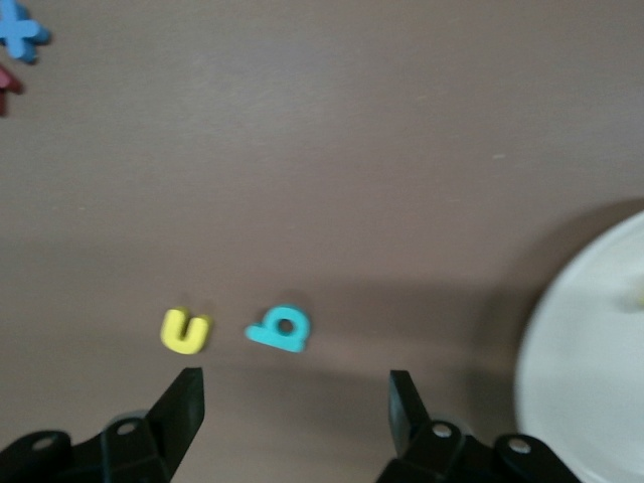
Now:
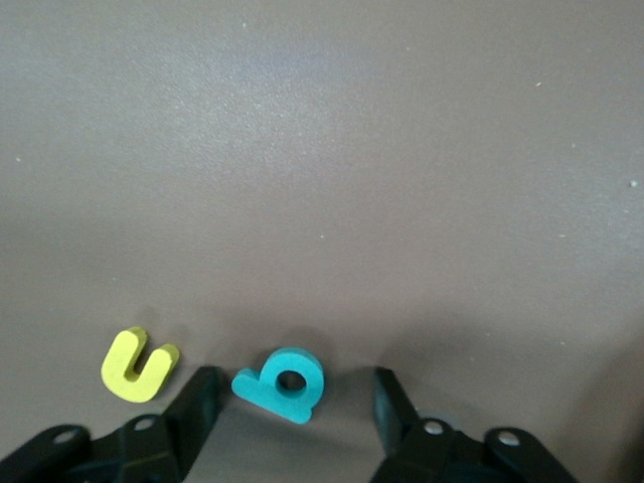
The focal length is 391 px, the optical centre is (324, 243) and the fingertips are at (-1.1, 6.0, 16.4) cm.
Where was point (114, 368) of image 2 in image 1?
[168, 334]
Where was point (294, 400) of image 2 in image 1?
[289, 337]
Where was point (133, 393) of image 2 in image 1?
[186, 349]
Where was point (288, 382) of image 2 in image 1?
[283, 326]
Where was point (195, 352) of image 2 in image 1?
[221, 316]
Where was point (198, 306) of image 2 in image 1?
[217, 286]
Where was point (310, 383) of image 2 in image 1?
[299, 325]
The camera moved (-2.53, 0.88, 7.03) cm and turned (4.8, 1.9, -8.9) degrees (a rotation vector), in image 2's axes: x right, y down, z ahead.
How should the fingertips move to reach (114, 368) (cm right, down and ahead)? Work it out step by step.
In image 1: (168, 334)
Lens distortion: small
Without the rotation = (168, 334) rotated by (-4.8, -1.9, 8.9) degrees = (134, 343)
Shift in y = 343 − 368 = -25 px
Pixels from centre = 343 − 243 = 100 px
Depth = (focal length × move down − pixels from centre × move ahead) / shift = (391 × 0.88 − 100 × 7.03) / (-25) = (344.08 − 703) / (-25) = -358.92 / (-25) = 14.4 cm
Right of the camera = (x − centre x) × depth / focal length = (114 − 324) × 14.4 / 391 = -7.7 cm
Down from the camera = (y − centre y) × depth / focal length = (368 − 243) × 14.4 / 391 = 4.6 cm
From the fingertips = (right, down, depth) − fingertips = (-7.7, 4.6, 14.4) − (-1.1, 6.0, 16.4) = (-6.6, -1.4, -2.0) cm
Would closing now pinch that exact spot? no
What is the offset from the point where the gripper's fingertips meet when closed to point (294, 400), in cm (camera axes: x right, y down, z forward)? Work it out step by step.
In image 1: (289, 337)
Lens distortion: small
Without the rotation = (289, 337) rotated by (-4.8, -1.9, 8.9) degrees = (258, 365)
Shift in x = 258 − 294 = -36 px
Pixels from centre = 258 − 324 = -66 px
Depth = (focal length × move right − pixels from centre × move ahead) / shift = (391 × (-2.53) − (-66) × 7.03) / (-36) = (-989.23 − (-463.98)) / (-36) = -525.25 / (-36) = 14.6 cm
Right of the camera = (x − centre x) × depth / focal length = (294 − 324) × 14.6 / 391 = -1.1 cm
Down from the camera = (y − centre y) × depth / focal length = (400 − 243) × 14.6 / 391 = 5.9 cm
From the fingertips = (right, down, depth) − fingertips = (-1.1, 5.9, 14.6) − (-1.1, 6.0, 16.4) = (0.0, -0.1, -1.8) cm
Would closing now pinch that exact spot? yes
